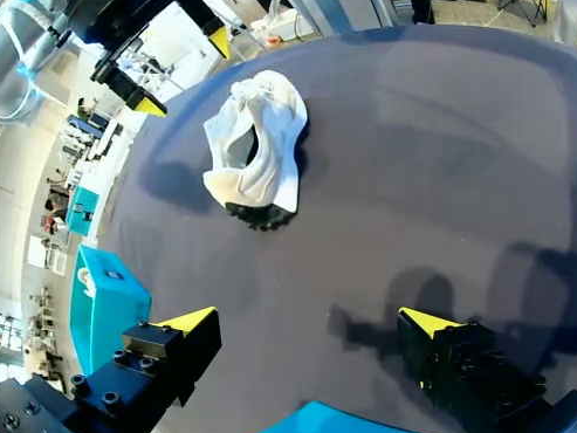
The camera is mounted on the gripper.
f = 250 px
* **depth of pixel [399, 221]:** 25.7 cm.
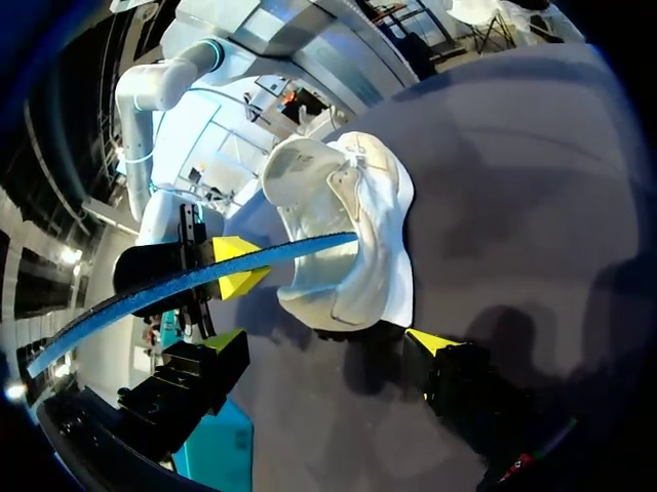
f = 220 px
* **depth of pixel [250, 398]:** 33.5 cm.
